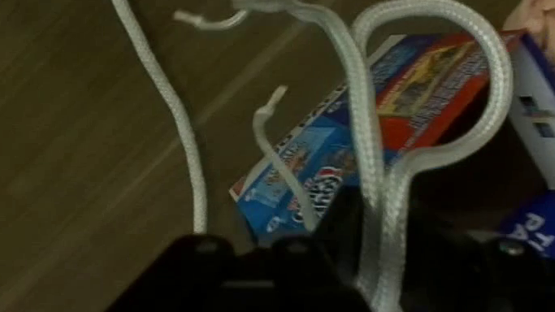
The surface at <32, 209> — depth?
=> The surface at <32, 209> sits about 593 mm away.
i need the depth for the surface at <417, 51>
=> It's roughly 532 mm from the lens.
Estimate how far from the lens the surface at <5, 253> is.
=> Estimated at 599 mm.
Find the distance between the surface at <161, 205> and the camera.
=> It's roughly 619 mm from the lens.
